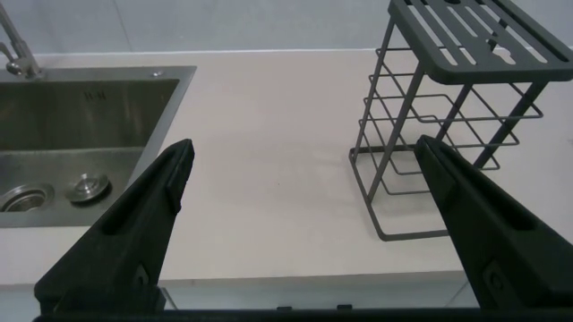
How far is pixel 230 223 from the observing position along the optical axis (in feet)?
1.091

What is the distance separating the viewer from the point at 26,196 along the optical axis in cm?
54.9

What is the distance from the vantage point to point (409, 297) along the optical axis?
1.088 ft

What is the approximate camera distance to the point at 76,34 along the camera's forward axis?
0.624 m

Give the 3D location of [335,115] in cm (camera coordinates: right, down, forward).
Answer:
(8.2, -8.4, 47.5)

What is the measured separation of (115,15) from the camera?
1.979 ft

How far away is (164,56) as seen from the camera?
633mm

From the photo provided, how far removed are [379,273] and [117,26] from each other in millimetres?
693

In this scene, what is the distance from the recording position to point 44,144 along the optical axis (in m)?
0.631

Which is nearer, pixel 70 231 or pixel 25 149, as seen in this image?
pixel 70 231

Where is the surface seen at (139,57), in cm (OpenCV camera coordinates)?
(-31.8, -24.0, 62.9)

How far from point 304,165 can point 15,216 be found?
0.327 meters

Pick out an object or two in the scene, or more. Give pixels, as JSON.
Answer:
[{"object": "rack", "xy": [452, 116]}]

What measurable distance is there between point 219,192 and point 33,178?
1.571 ft

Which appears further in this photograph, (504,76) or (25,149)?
(25,149)

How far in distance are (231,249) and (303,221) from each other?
87 millimetres

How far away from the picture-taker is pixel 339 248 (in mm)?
317

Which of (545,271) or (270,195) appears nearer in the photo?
(545,271)
